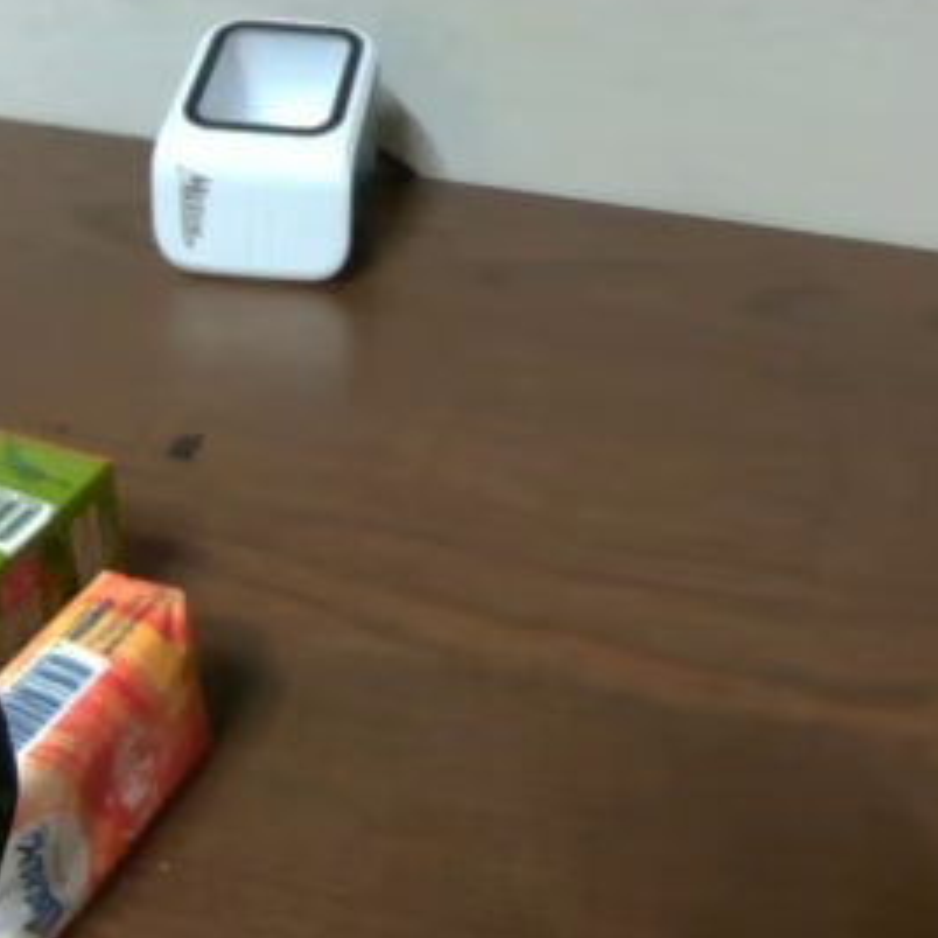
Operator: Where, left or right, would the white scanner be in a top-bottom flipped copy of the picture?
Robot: Left
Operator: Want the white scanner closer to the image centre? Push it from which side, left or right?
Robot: Left
